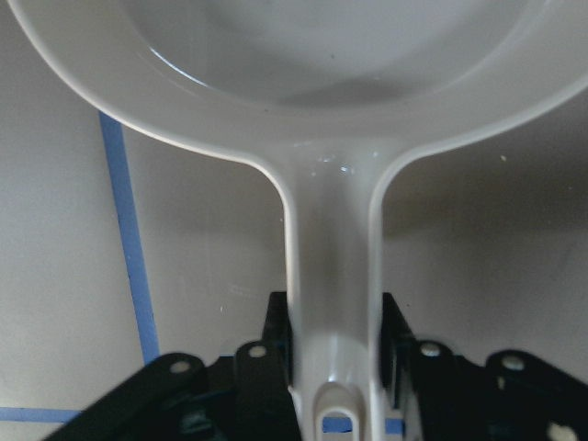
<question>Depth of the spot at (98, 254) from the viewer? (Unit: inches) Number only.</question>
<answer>8.4</answer>
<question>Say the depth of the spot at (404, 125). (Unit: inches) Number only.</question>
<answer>6.2</answer>
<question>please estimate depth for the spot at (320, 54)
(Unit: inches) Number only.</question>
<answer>7.0</answer>
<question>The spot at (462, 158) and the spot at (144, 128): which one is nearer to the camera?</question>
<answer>spot at (144, 128)</answer>
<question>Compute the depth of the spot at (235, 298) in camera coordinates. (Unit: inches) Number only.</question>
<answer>8.5</answer>
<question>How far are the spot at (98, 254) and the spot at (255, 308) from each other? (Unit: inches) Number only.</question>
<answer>3.2</answer>
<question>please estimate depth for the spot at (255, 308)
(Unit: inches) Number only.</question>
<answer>8.5</answer>
